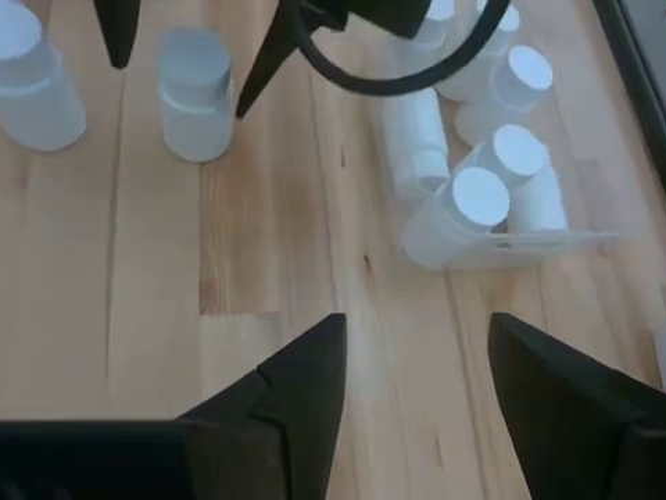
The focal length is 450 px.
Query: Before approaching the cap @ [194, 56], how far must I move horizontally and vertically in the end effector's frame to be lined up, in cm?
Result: left by 10.1 cm; up by 6.9 cm
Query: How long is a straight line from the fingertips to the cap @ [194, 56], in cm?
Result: about 19.2 cm
